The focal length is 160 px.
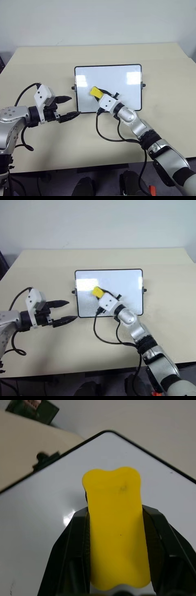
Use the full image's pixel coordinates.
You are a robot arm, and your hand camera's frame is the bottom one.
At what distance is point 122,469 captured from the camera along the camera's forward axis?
10.4 cm

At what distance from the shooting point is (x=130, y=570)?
81mm

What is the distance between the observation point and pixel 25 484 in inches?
5.49

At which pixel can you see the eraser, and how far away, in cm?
(116,522), 8.9 cm

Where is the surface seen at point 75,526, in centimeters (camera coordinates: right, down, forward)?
(-1.0, 1.3, 7.5)

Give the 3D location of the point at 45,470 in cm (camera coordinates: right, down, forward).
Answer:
(-4.8, -2.5, 14.8)

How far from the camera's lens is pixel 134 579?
8.0 cm

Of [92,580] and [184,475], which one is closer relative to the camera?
[92,580]

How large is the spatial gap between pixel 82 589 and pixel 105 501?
46 mm

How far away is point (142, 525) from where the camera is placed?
0.09m

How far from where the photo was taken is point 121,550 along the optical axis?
0.08 metres

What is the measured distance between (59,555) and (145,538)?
0.153ft

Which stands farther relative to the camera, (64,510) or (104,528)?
(64,510)

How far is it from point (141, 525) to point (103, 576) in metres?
0.03

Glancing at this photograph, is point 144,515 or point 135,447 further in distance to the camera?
point 135,447

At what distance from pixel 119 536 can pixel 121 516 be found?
0.037ft

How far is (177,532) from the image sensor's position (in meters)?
0.07

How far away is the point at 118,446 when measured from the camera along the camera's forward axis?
0.554ft
